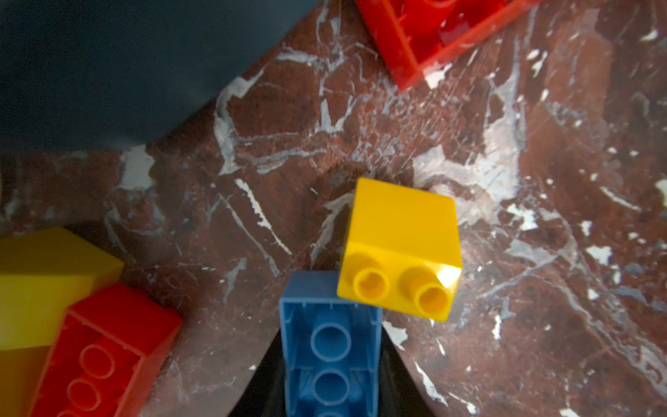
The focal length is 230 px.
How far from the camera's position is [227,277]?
0.326 ft

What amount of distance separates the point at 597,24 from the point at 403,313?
114 millimetres

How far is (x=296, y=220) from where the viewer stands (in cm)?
9.3

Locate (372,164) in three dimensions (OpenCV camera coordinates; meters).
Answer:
(0.015, -0.015, 0.087)

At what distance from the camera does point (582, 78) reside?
7.8 centimetres

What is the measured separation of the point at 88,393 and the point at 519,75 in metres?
0.195

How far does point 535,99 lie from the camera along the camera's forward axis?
8.0 centimetres

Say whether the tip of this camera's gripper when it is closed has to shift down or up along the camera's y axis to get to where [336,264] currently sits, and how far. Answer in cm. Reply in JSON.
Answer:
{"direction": "up", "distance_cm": 2.9}

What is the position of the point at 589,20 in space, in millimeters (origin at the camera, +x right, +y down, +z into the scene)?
(84, -57, 75)

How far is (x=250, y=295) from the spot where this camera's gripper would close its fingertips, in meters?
0.038

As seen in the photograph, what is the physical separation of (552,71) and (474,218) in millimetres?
52

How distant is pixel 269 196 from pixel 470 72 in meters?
0.083

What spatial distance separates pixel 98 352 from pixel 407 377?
11.2 cm

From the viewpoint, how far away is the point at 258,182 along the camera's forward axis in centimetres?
9.2

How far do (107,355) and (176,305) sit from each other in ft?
0.084

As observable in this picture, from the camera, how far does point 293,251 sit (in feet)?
0.313

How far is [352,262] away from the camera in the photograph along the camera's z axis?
64 mm

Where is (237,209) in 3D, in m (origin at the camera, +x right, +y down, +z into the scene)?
(-0.038, 0.001, 0.094)

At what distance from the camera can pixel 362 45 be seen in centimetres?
8.1

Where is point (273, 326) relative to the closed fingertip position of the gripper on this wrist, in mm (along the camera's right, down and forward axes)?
(-25, -2, 6)

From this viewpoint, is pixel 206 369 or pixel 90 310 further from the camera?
pixel 206 369

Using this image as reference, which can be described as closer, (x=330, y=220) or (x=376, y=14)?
(x=376, y=14)

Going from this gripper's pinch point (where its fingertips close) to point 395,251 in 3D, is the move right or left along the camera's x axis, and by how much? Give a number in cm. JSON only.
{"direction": "right", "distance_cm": 1.7}

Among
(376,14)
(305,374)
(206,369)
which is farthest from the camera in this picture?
(206,369)

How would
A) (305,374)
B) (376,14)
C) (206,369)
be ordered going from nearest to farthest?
(376,14)
(305,374)
(206,369)

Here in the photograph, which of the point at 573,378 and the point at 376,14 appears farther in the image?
the point at 573,378

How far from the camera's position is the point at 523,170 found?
0.084m
